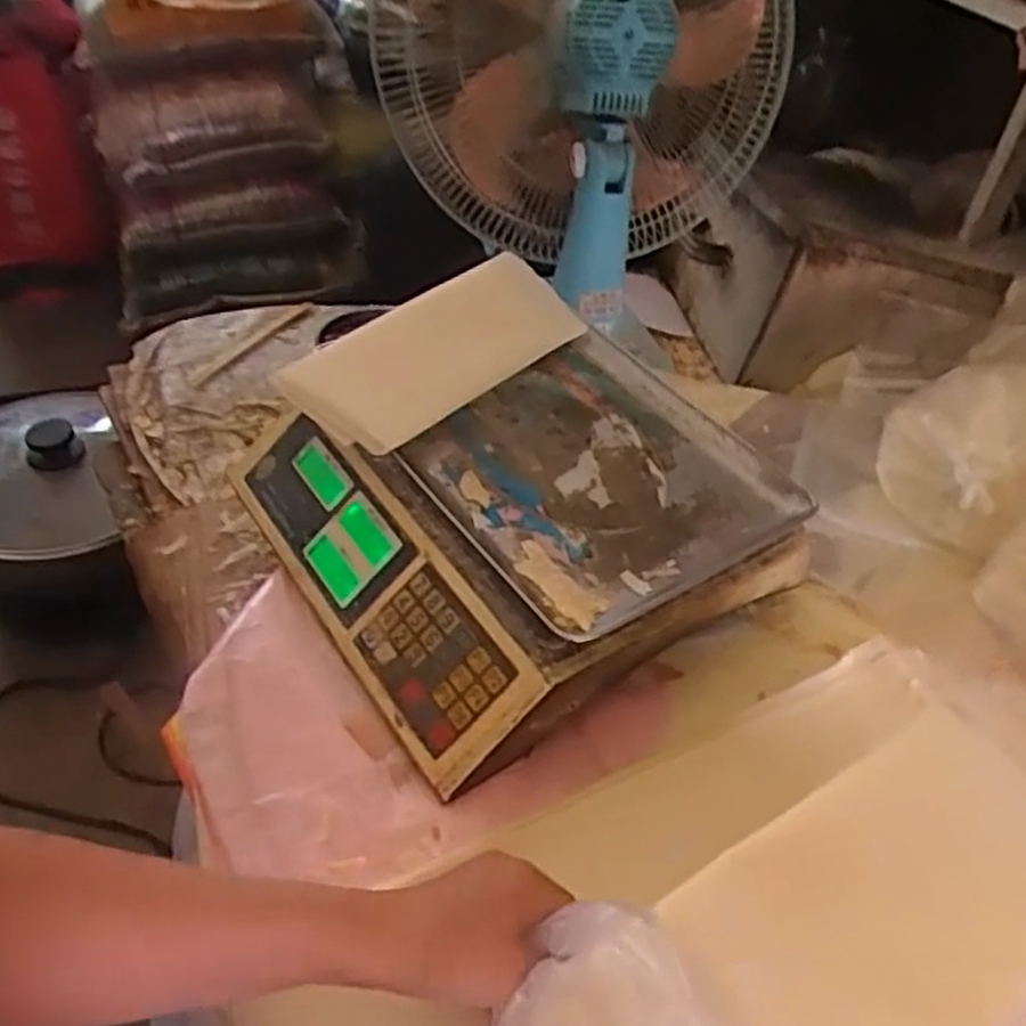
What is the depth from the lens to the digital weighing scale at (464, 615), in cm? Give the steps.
Edges: (400, 745), (803, 490)
True size across the line of sight ≈ 36.2 cm
Size in the image = √((803 − 400)² + (745 − 490)²) = 477 px
Focal length ≈ 870 px
Distance = focal length × true size / size in the image = 870 × 36.2 / 477 = 66.0 cm
